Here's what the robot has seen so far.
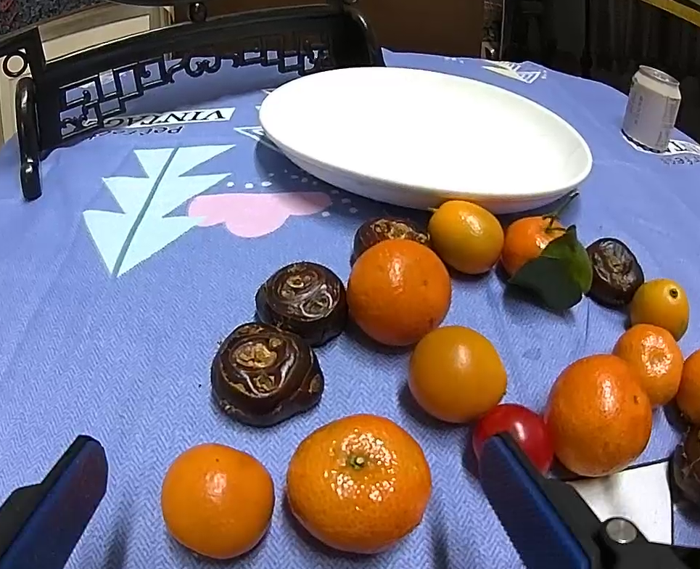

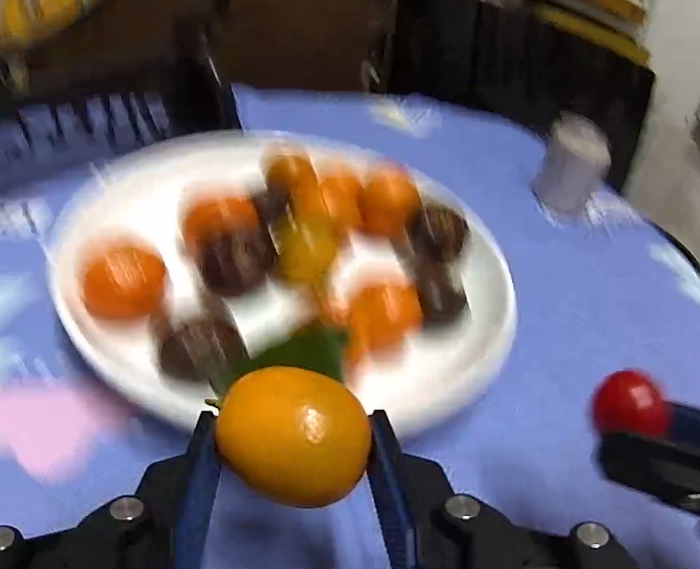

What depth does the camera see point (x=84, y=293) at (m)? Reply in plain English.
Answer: Looking through the camera, point (x=84, y=293) is about 0.18 meters away.
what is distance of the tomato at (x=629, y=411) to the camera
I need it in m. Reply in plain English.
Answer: Measured from the camera, the tomato at (x=629, y=411) is 0.12 meters away.
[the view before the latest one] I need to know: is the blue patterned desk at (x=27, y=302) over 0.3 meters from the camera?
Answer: No.
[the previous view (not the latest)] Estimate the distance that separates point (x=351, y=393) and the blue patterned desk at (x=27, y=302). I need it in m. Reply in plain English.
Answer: A string stretched from point (x=351, y=393) to the blue patterned desk at (x=27, y=302) would measure 0.19 meters.
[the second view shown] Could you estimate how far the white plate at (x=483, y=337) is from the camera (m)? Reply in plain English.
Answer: The picture puts the white plate at (x=483, y=337) at a depth of 0.22 meters.
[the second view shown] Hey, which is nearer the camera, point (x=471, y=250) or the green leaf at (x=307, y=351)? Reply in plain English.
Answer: For point (x=471, y=250) versus the green leaf at (x=307, y=351), closer to the camera is the green leaf at (x=307, y=351).
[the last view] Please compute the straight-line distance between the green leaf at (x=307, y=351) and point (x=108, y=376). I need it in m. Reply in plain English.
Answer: In the real scene, the green leaf at (x=307, y=351) and point (x=108, y=376) are separated by 0.08 meters, point to point.
